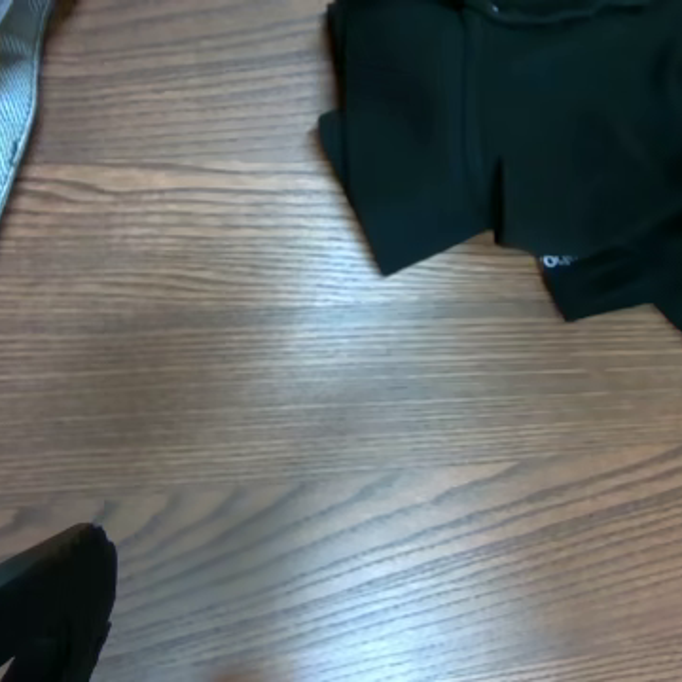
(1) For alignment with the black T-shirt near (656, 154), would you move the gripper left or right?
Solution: Right.
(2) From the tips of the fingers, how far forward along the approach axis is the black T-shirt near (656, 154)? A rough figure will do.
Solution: Approx. 0.29 metres.
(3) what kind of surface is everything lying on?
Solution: a brown wood-grain surface
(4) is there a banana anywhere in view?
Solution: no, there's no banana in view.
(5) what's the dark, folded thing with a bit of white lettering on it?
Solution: a black piece of clothing
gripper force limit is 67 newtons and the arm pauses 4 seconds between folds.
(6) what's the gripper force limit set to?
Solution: the gripper force limit is 67 newtons.
